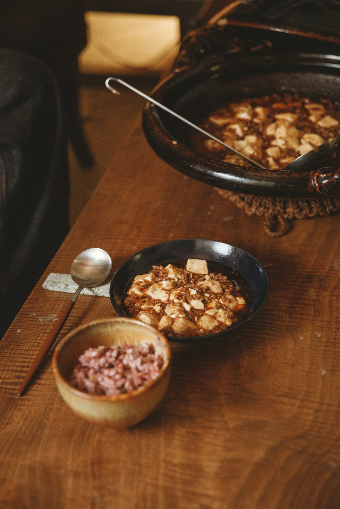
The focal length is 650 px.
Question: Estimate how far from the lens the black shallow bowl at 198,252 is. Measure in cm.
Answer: 73.5 centimeters

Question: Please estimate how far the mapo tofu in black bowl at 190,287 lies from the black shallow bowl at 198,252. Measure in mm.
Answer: 61 millimeters

